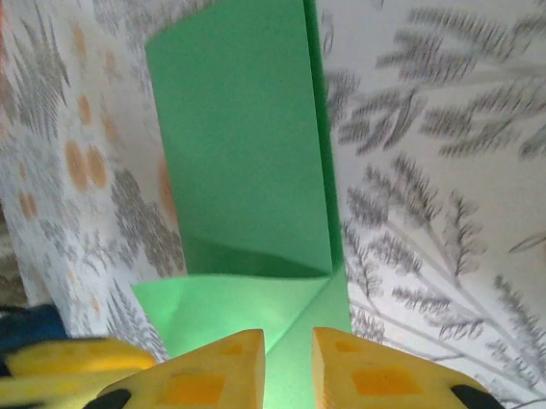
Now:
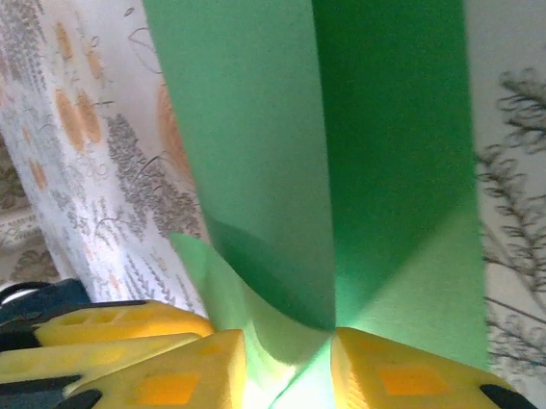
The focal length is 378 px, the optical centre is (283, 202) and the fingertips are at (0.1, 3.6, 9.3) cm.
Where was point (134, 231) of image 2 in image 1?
[124, 259]
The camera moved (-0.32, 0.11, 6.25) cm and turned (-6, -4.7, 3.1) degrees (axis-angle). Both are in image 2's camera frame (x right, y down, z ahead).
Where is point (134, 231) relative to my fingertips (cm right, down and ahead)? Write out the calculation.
Same point in image 1: (124, 259)
Lens distortion: small
Corrected for the turn = (124, 259) rotated by (6, 4.7, -3.1) degrees = (163, 225)
Shift in x = 163 - 134 = 29 px
Pixels from centre = 163 - 283 = -120 px
Depth = (focal length * move right - pixels from centre * move ahead) / shift = (378 * (-0.32) - (-120) * 6.25) / 29 = (-120.96 - (-750)) / 29 = 629.04 / 29 = 21.7 cm
Right of the camera: about -8.7 cm
Down from the camera: about 1.7 cm
Offset = (right, down, depth) - fingertips = (-8.7, 1.7, 21.7) - (0.1, 3.6, 9.3) = (-8.8, -1.9, 12.4) cm
Between the fingers? no
